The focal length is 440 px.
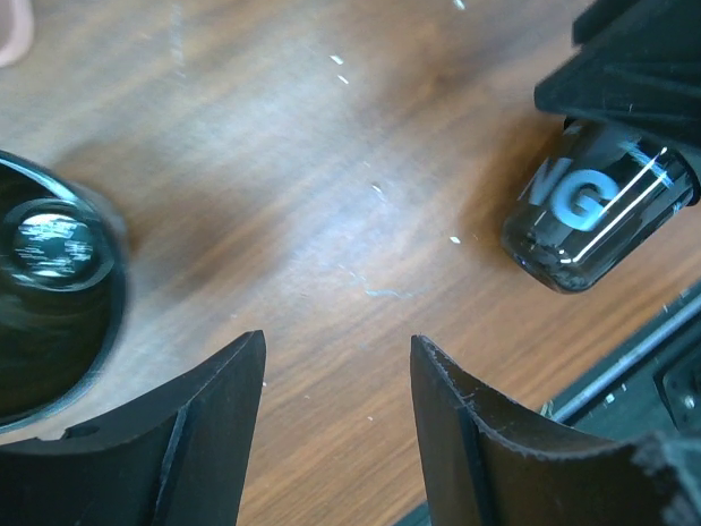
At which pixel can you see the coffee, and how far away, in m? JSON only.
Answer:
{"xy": [592, 213], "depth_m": 0.236}

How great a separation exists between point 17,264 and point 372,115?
0.641 feet

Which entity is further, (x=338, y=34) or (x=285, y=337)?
(x=285, y=337)

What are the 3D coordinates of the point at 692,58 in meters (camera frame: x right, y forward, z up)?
(0.119, 0.150, 0.071)

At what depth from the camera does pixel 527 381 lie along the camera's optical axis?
33.2cm

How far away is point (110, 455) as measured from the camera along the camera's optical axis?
55 millimetres

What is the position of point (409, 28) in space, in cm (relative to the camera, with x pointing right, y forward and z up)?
(3.3, 24.9, 13.3)

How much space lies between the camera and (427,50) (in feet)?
0.837

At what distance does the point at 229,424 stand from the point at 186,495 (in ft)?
0.089

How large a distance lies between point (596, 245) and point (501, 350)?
0.359ft

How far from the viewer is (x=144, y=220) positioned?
23.0cm

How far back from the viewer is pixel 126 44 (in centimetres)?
21.2

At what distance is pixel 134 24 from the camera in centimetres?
21.1

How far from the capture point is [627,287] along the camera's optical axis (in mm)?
343

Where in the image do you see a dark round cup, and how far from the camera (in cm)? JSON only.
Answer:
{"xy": [49, 308], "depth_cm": 21.4}

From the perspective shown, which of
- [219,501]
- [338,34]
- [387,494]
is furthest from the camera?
[387,494]

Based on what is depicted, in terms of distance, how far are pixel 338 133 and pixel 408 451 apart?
0.222 m

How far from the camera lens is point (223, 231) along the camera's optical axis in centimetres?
24.3

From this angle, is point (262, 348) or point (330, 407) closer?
point (262, 348)
